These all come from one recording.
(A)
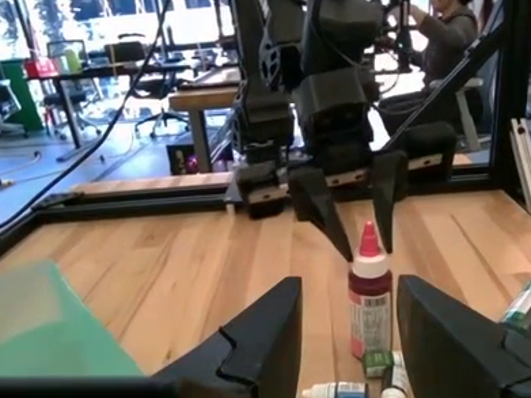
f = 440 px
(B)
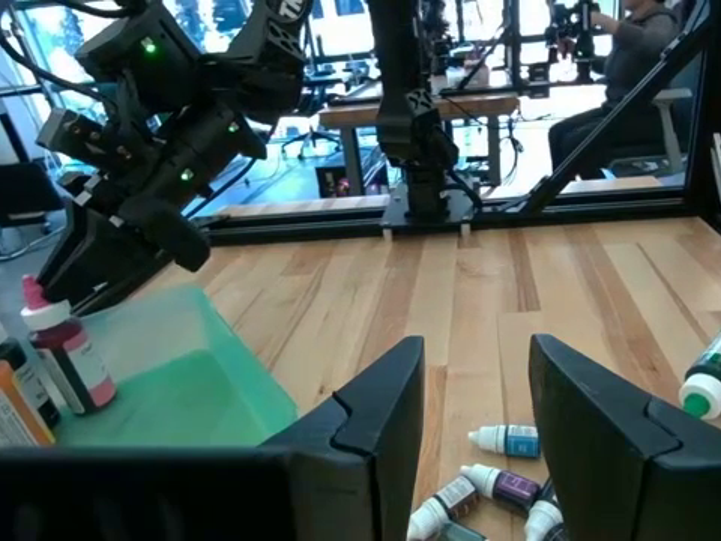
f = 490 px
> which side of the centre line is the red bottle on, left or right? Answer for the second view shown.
Left
